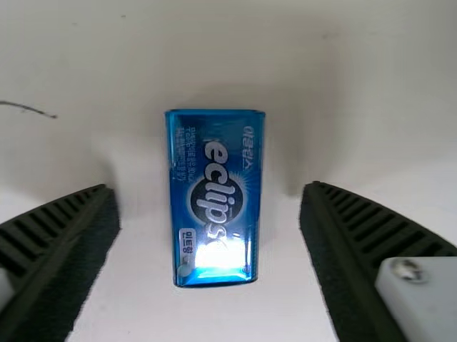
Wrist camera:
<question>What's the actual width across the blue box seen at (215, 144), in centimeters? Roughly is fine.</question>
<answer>4 cm.</answer>
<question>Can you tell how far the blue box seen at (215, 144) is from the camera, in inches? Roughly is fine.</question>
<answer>4 in.</answer>
